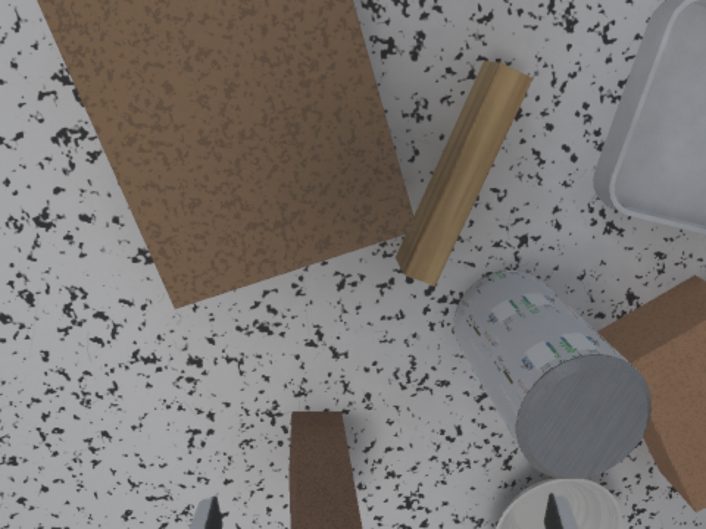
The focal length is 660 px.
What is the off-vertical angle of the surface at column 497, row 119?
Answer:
approximately 90°
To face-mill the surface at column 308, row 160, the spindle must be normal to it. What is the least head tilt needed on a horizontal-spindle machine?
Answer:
approximately 90°
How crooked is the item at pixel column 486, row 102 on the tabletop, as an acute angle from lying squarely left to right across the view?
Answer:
approximately 67°
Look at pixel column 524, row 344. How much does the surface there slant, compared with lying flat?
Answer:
approximately 90°
